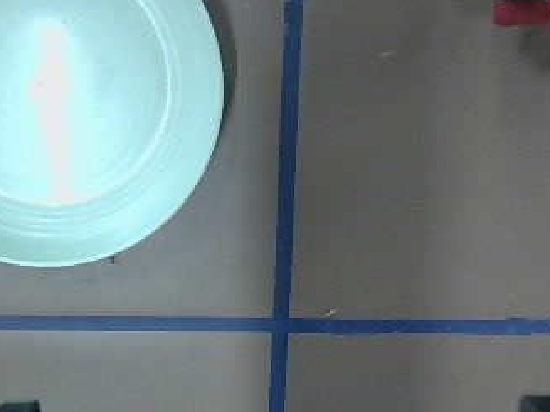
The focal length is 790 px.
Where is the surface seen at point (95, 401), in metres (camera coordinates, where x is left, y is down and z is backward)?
(0.113, 0.123, -0.487)

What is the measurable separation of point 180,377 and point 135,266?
7.9cm

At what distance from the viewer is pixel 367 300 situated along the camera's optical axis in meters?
0.47

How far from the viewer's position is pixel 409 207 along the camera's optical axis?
459 mm

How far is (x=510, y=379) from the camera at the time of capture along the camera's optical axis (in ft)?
1.63

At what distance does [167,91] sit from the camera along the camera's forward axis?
1.381 feet

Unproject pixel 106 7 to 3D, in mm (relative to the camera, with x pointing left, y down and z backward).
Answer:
(88, -104, -409)

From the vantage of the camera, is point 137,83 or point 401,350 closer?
point 137,83

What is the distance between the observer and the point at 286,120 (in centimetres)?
43.9

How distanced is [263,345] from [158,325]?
6.5 cm

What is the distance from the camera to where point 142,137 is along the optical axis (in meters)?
0.43

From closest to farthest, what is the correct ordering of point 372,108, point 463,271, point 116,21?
point 116,21 < point 372,108 < point 463,271

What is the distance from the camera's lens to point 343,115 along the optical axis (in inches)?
17.32

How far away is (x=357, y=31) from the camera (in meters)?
0.43

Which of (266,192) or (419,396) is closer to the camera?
(266,192)

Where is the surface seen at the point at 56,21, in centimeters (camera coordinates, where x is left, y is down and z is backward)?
(11.5, -9.7, -41.0)

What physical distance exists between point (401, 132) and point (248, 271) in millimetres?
119

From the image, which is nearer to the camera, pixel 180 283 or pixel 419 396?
pixel 180 283

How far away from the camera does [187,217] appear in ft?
1.49

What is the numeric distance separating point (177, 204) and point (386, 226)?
12.4cm

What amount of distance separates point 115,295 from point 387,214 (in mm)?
168

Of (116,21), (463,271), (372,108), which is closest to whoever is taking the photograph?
(116,21)

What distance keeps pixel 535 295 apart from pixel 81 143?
28.1 cm
